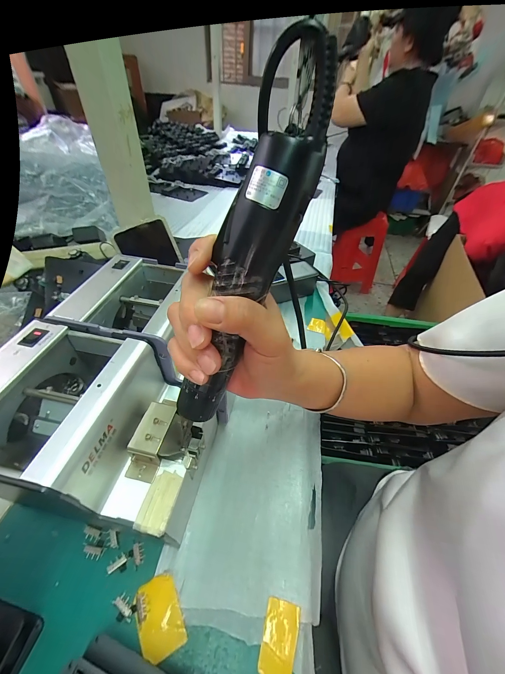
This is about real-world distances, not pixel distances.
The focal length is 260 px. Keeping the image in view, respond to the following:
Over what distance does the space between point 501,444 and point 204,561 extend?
26.0 cm

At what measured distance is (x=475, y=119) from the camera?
5.877ft

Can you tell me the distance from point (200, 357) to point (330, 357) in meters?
0.143

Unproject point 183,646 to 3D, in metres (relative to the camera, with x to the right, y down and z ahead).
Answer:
(-0.055, 0.245, 0.209)

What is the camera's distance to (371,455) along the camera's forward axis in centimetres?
55.0

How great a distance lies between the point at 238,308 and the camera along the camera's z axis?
152mm

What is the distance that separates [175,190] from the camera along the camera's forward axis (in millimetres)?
975

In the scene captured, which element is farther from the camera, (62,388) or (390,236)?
(390,236)

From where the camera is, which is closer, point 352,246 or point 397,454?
point 397,454

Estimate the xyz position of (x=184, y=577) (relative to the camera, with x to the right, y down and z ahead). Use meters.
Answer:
(-0.060, 0.213, 0.233)

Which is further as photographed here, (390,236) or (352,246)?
(390,236)

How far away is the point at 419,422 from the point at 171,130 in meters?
1.823

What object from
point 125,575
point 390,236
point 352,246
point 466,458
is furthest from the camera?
point 390,236

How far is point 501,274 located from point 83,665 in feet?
4.271

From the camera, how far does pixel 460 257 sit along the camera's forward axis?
1.158 metres

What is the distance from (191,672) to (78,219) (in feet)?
2.703

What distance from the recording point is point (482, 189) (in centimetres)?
104.6

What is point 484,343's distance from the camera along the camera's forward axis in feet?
0.738

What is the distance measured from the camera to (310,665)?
0.206m

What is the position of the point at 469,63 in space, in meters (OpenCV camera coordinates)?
(1.201, -1.514, 1.457)

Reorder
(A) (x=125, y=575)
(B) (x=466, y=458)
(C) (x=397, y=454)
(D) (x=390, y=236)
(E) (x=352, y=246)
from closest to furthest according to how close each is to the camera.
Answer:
(B) (x=466, y=458) < (A) (x=125, y=575) < (C) (x=397, y=454) < (E) (x=352, y=246) < (D) (x=390, y=236)

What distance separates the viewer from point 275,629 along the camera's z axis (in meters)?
0.217

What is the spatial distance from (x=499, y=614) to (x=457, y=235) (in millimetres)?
1349
